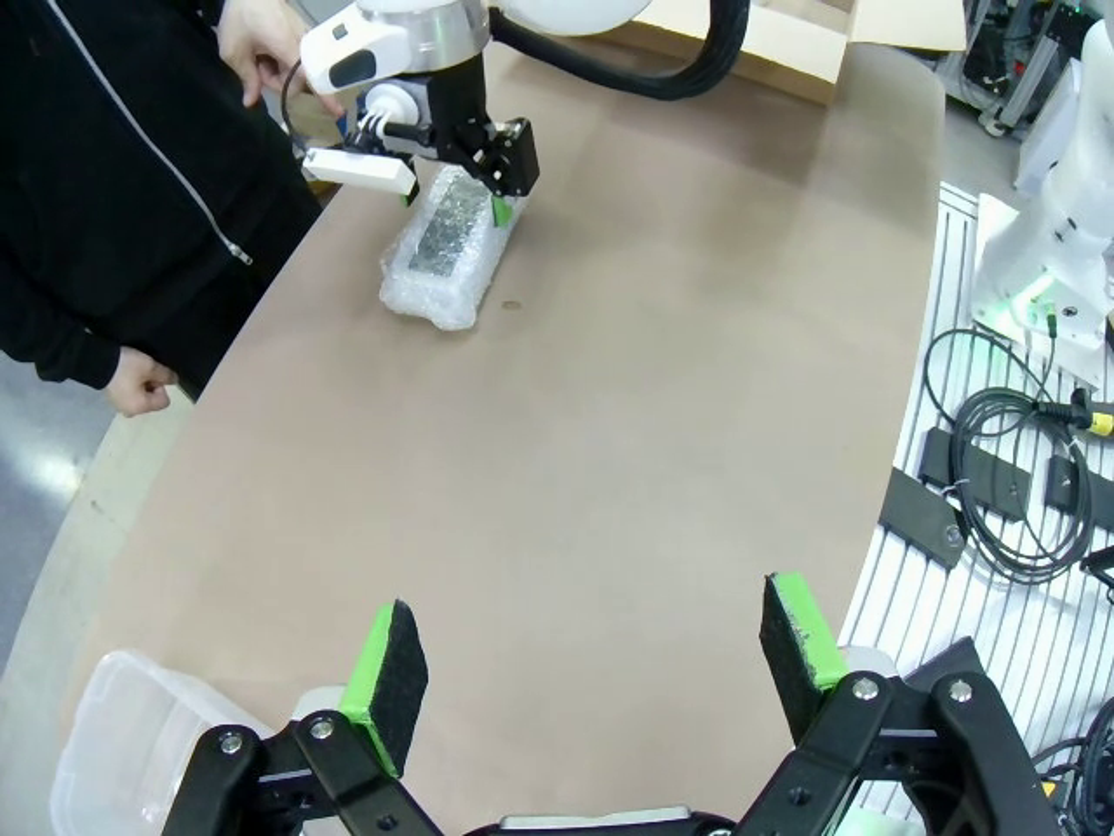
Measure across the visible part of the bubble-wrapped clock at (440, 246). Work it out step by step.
Actual size: about 9.0 cm
Opposite edges: (402, 230), (495, 270)
Size in the image = sqrt((495 - 402)^2 + (270 - 230)^2) = 101 px
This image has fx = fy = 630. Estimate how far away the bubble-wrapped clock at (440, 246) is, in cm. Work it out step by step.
Distance from the camera = focal length * actual size / size in the image = 630 * 9.0 / 101 = 56.1 cm
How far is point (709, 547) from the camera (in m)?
0.46
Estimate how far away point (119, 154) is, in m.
0.46
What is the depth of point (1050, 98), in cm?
138.7
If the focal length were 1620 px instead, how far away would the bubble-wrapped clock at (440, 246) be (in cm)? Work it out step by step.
Distance from the camera = focal length * actual size / size in the image = 1620 * 9.0 / 101 = 144.4 cm
